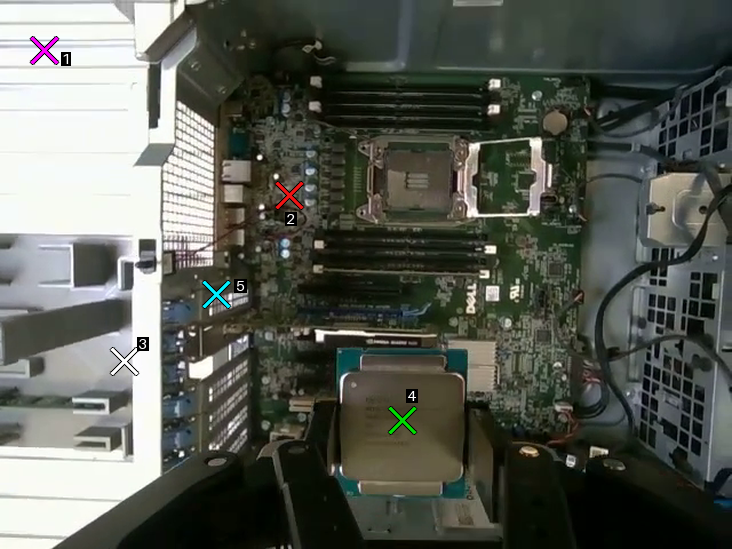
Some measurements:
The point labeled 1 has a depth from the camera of 16.6in.
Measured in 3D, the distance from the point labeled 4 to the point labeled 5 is 8.1in.
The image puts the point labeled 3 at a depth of 16.9in.
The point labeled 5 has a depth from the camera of 12.6in.
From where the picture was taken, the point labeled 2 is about 15.5in away.
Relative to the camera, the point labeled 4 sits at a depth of 6.2in.
